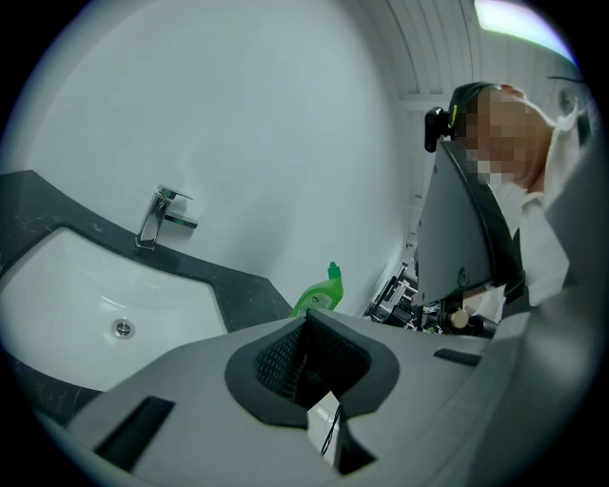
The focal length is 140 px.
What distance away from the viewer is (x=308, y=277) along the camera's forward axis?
0.914m

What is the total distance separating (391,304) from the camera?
2.964 meters

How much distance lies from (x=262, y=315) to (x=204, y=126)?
56.8 centimetres

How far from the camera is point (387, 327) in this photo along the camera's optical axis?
0.074 m

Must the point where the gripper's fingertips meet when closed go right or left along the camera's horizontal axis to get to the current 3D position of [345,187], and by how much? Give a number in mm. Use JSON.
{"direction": "right", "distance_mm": 233}

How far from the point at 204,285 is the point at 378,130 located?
1.325m

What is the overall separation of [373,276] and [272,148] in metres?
2.299

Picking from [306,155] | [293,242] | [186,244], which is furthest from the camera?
[293,242]

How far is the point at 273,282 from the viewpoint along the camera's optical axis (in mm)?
718

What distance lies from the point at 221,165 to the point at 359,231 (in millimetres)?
1077

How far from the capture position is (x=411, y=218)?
2.802 meters

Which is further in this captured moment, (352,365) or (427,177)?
(427,177)

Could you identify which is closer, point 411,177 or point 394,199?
point 394,199

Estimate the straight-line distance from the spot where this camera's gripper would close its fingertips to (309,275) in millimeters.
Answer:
824

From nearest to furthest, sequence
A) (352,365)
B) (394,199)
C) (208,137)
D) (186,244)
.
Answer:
(352,365) → (208,137) → (186,244) → (394,199)

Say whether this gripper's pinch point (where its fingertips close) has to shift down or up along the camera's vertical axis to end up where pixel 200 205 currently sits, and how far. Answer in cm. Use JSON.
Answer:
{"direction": "up", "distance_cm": 16.2}

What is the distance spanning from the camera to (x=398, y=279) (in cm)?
220.8

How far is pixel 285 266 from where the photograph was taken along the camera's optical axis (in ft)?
2.412

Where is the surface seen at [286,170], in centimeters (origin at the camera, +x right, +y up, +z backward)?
(-7.5, 27.7, -53.2)

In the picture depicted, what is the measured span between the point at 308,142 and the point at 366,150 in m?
0.522

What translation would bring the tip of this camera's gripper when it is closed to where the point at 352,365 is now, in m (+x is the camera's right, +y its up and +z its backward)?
(0.017, -0.013, 0.050)

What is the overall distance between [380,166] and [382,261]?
161.2 centimetres

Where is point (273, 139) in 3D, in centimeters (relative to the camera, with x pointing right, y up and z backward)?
(-11.5, 36.2, -44.4)

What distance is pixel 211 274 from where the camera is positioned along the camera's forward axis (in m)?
0.402

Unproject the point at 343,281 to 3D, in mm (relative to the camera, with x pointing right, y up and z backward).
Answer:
(358, -388, -1338)

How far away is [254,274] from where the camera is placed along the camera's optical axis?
618 millimetres
